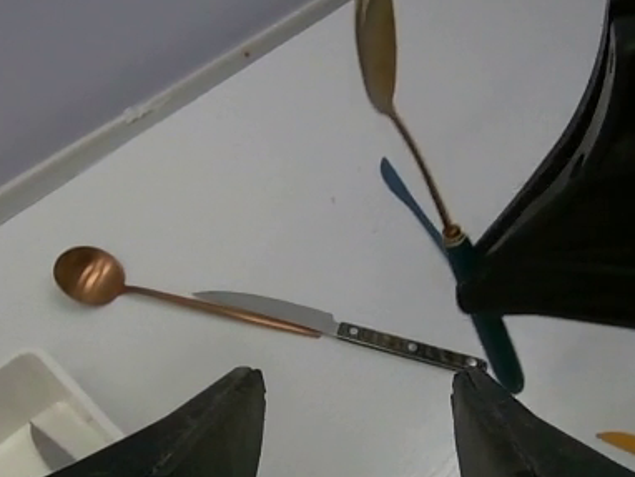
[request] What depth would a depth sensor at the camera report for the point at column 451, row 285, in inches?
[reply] 21in
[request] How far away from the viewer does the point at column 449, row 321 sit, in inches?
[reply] 20in
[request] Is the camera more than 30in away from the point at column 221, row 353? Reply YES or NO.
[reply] NO
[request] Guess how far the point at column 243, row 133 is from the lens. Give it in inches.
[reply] 25in
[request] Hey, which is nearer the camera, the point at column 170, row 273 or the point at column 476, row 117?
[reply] the point at column 170, row 273
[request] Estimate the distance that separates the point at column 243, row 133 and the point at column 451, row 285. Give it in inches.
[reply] 10in
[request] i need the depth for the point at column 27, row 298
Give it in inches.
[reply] 21in
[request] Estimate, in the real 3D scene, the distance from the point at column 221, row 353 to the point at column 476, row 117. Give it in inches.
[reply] 14in
